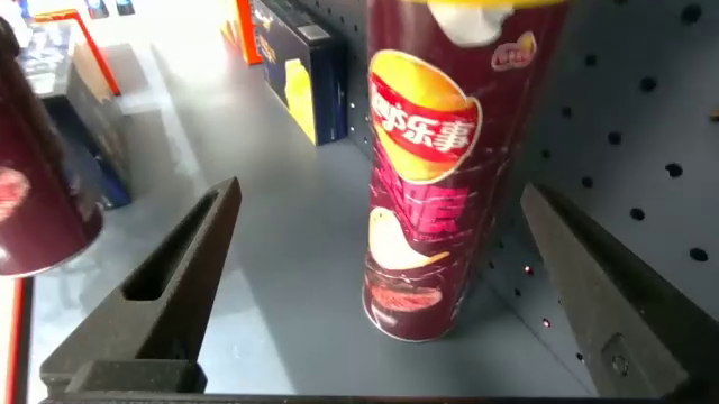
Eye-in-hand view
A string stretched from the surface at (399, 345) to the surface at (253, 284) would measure 4.4 in.
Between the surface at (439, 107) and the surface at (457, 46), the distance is 0.8 in.
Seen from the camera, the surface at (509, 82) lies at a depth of 4.4 in.
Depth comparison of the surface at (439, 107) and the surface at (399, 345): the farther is the surface at (399, 345).
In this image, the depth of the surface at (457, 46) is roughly 4.1 in.
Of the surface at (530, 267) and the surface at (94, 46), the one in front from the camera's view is the surface at (530, 267).
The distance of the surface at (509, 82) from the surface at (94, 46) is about 17.7 in.
